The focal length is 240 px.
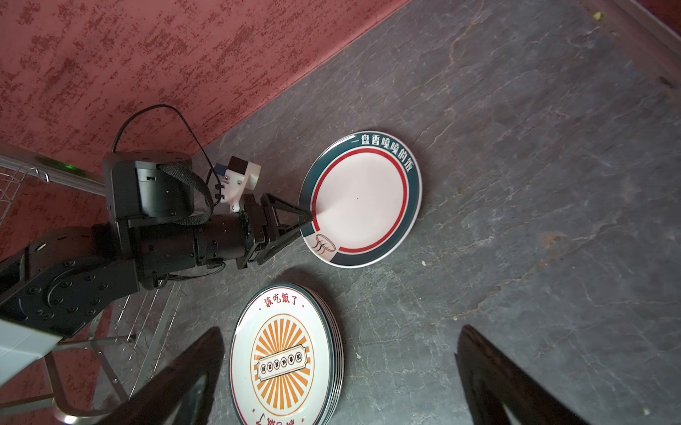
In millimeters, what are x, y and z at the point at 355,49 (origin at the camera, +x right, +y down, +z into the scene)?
(38, -297, 484)

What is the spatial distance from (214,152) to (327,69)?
36.2 centimetres

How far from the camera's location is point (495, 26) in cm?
34.8

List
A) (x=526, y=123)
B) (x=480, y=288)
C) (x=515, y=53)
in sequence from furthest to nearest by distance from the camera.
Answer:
(x=515, y=53)
(x=526, y=123)
(x=480, y=288)

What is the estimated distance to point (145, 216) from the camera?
0.744 ft

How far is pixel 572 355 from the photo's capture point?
217 millimetres

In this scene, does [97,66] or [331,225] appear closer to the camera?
[331,225]

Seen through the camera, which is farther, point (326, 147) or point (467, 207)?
point (326, 147)

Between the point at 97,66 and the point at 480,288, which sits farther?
the point at 97,66

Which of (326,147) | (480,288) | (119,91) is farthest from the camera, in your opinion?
(119,91)

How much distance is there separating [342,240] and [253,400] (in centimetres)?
23.6

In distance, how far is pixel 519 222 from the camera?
10.46 inches

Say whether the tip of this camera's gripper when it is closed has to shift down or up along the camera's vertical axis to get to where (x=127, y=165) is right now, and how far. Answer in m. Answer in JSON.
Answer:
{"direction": "up", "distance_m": 0.085}

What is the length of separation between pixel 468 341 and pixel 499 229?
23.6 cm

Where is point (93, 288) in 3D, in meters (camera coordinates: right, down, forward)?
(-0.204, 0.064, 0.202)

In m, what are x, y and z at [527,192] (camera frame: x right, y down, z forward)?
(0.215, -0.015, 0.270)

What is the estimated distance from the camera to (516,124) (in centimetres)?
29.6

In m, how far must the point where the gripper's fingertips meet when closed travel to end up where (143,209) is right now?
0.228

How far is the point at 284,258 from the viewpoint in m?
0.415

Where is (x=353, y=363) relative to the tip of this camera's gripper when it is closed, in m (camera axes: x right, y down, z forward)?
(0.023, 0.138, 0.213)

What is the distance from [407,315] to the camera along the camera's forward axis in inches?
11.56

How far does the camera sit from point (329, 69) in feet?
1.654

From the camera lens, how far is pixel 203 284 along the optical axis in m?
0.501

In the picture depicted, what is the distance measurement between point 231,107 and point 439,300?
61.5 cm

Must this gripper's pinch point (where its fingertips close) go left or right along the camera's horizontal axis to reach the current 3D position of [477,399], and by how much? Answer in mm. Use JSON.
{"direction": "right", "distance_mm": 49}

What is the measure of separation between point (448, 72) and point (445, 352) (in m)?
0.361

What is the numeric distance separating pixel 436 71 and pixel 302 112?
265mm
